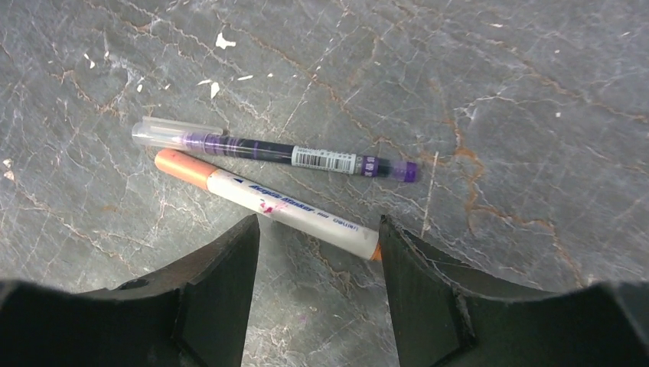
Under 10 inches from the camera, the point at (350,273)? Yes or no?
Yes

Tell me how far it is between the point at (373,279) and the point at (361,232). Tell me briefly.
Around 1.0 inches.

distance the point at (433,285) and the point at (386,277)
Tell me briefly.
Looks like 2.2 inches.

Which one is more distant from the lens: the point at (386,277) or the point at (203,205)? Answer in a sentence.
The point at (203,205) lies farther out.

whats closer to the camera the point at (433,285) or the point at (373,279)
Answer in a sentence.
The nearer one is the point at (433,285).

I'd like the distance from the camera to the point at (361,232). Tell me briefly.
Estimated at 6.0 inches.

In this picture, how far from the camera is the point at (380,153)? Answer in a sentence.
The depth is 6.3 inches.

